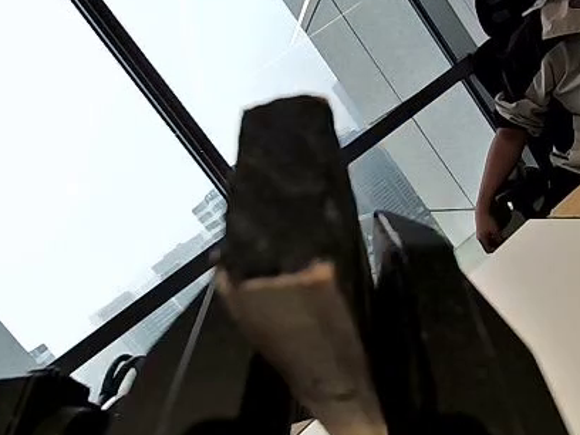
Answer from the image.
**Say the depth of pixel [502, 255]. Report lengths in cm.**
59.7 centimetres

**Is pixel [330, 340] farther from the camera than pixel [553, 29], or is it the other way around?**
pixel [553, 29]

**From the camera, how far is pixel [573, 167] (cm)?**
94.0 centimetres

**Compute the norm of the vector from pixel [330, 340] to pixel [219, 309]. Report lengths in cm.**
1.8 centimetres

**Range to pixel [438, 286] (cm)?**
6.5 centimetres

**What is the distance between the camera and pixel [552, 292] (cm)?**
44.9 centimetres

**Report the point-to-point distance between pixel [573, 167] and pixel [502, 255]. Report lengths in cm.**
52.3 centimetres

